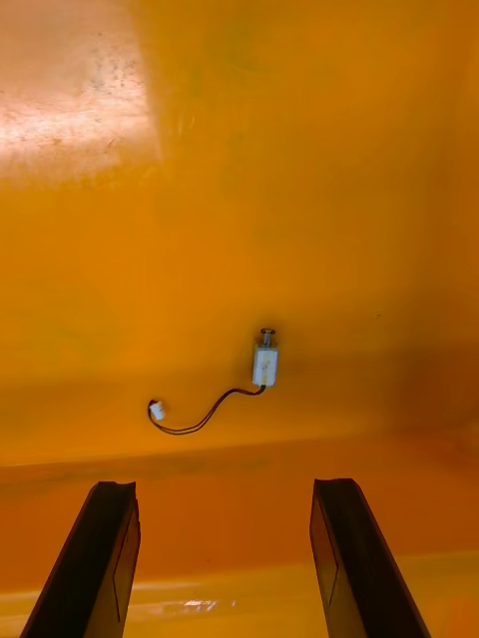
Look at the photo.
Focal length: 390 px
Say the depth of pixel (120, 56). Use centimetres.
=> The depth is 13.9 cm.
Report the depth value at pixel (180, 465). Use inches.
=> Roughly 8.3 in from the viewpoint.
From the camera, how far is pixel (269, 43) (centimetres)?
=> It's about 13.9 cm away.
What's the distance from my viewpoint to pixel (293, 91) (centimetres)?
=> Roughly 14.6 cm from the viewpoint.
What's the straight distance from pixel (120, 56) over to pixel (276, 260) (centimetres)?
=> roughly 9.8 cm
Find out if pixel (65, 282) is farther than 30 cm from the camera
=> No.
